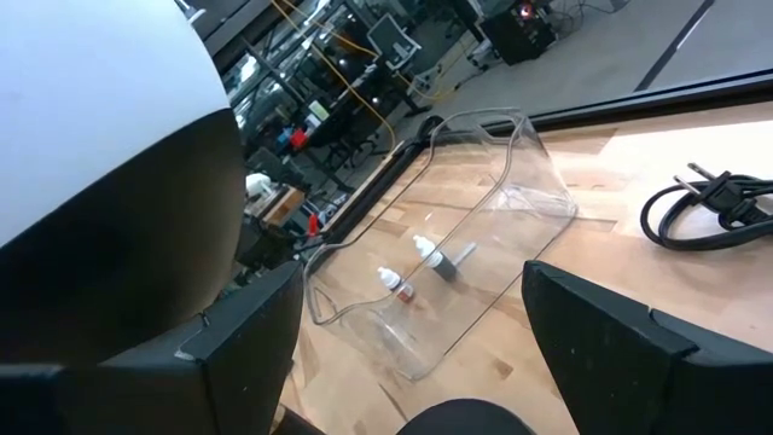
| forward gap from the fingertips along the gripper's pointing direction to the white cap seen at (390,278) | 29.7cm |
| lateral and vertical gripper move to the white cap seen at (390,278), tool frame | left: 0.5cm, down: 16.7cm |
